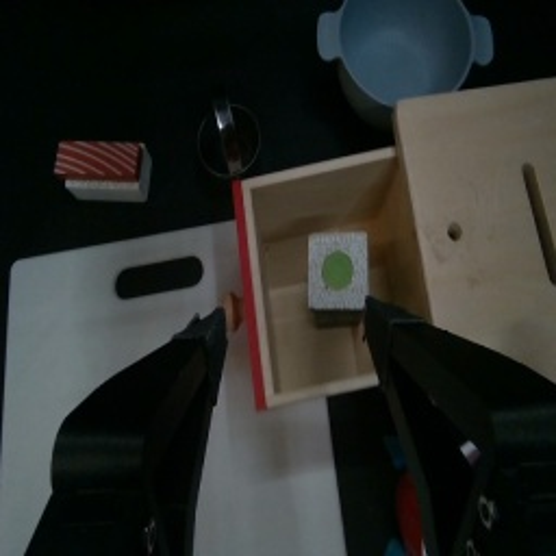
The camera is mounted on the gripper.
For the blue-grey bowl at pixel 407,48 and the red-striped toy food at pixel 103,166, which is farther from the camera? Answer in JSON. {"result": "blue-grey bowl"}
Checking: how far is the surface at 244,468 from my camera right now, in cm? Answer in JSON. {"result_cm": 27.4}
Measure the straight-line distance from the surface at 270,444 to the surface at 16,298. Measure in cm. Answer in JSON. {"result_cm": 24.2}
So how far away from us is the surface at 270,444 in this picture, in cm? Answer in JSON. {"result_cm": 27.8}
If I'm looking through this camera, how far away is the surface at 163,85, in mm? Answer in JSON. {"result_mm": 338}
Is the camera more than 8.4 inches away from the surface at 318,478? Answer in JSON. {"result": true}
